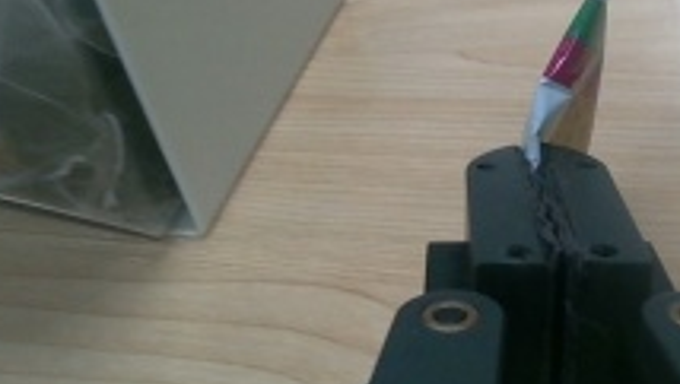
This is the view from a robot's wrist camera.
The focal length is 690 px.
Input: Checking: how far is the point at (258, 226) from my camera right now? A rough figure will do.
Output: 8 inches
Input: Checking: how far is the point at (382, 166) from my camera right now? A rough figure will do.
Output: 8 inches
Input: Checking: how far is the point at (367, 93) from my camera right now? A rough figure will do.
Output: 9 inches
Input: Checking: how far is the point at (115, 261) from my camera right now? A rough figure will do.
Output: 9 inches
